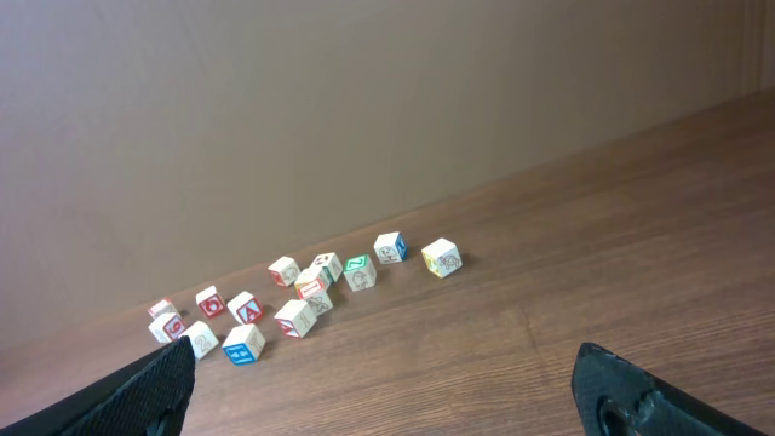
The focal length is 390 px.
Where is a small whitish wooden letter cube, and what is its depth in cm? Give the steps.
Pixel: (440, 253)
Edges: (433, 243), (451, 272)
Apparent span = √((451 − 433)² + (272 − 243)²) = 34 px
True span ≈ 3.9 cm
Depth = focal length × true span ÷ apparent span = 390 × 3.9 ÷ 34 = 44.7 cm
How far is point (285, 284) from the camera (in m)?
0.56
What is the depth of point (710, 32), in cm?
53.8
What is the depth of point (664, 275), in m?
0.34
